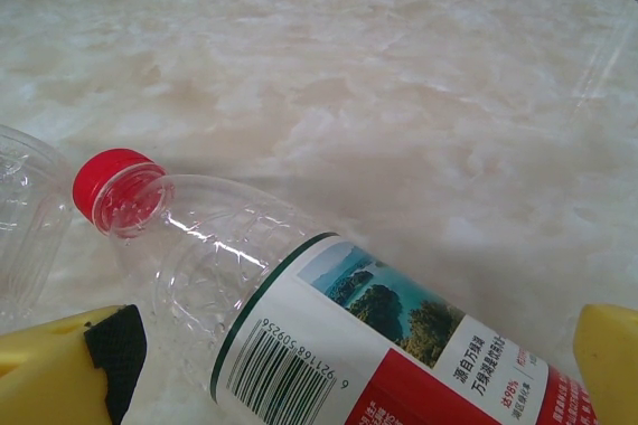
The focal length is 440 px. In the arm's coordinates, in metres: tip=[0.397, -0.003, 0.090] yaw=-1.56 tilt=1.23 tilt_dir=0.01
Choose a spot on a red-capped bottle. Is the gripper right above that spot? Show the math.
Red-capped bottle: pixel (315, 324)
Spot straight below the gripper: (361, 355)
Error right in the picture ≈ -0.012 m
Error up in the picture ≈ 0.008 m
Picture right, in the arm's axes = (cos(yaw), sin(yaw)) = (cos(-1.56), sin(-1.56)) = (0.011, -1.000)
Picture up, in the arm's axes = (-sin(yaw), cos(yaw)) = (1.000, 0.011)
Move = error right × picture right + error up × picture up = -0.012 × (0.011, -1.000) + 0.008 × (1.000, 0.011) = (0.008, 0.012) m
Target = tip + move = (0.397, -0.003) + (0.008, 0.012) = (0.405, 0.009) m
Distance to move = √(0.008² + 0.012²) = 0.014 m
Lined up (within 0.02 m)? 0.014 < 0.02, so yes
